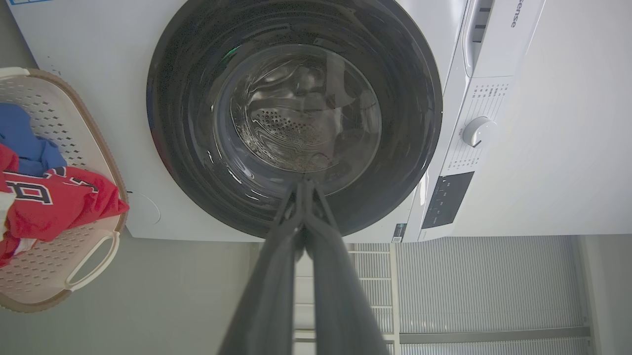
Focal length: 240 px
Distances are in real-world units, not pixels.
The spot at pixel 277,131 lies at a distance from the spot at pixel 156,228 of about 41.1 centimeters.
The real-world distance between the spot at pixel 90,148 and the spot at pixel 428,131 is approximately 57.4 centimeters.
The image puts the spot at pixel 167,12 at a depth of 35.0 centimeters.
